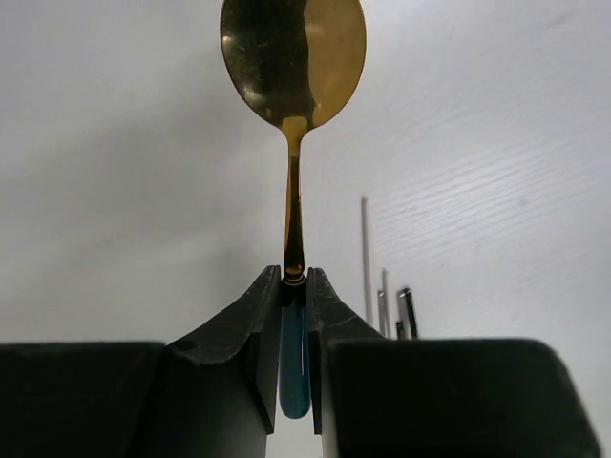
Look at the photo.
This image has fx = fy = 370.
depth of the spot at pixel <242, 431>: 67mm.
the spot at pixel <189, 47>–the spot at pixel <379, 328> distance: 175mm.
depth to the spot at pixel <379, 328>: 221mm.
estimated depth of the spot at pixel <584, 15>: 166mm.
